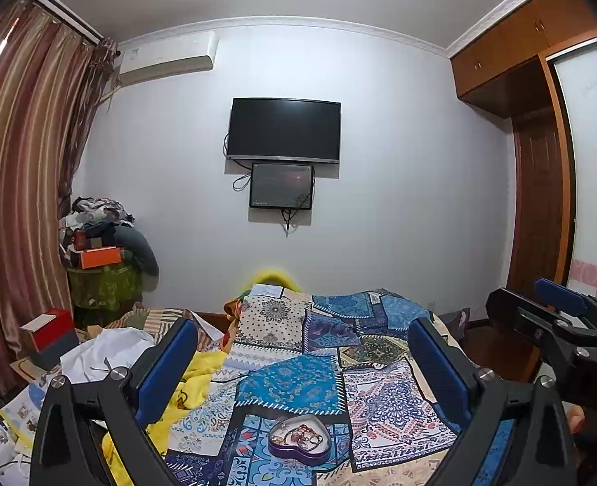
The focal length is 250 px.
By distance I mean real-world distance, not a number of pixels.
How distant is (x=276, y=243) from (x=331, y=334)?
0.939m

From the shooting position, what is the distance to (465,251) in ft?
5.822

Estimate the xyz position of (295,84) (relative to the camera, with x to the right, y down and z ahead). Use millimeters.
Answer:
(-28, -1124, 1557)

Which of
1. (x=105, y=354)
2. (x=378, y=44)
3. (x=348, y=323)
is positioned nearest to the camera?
(x=105, y=354)

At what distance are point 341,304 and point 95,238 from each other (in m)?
1.469

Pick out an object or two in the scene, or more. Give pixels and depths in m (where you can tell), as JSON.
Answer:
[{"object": "yellow cloth", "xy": [197, 378], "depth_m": 0.532}, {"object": "patchwork bedspread", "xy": [294, 384], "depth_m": 0.487}, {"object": "purple heart-shaped tin", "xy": [300, 439], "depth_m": 0.315}, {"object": "red box", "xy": [48, 331]}, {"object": "wooden wardrobe", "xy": [541, 196]}, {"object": "TV", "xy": [284, 130], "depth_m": 1.531}]

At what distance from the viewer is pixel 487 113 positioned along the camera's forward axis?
1.639m

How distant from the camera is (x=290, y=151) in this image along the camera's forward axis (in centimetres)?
154.8

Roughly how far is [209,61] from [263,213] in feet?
4.061

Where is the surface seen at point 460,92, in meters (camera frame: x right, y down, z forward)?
(1.373, -1.294, 1.557)

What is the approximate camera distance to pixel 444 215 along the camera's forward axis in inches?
67.97

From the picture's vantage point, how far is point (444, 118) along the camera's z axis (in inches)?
64.19

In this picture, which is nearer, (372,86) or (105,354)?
(105,354)

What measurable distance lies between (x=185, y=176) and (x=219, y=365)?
1380 millimetres

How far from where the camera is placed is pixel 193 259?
167.8 centimetres

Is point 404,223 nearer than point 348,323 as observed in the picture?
No

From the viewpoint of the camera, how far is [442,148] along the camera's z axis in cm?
165.9

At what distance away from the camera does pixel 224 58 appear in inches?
58.97
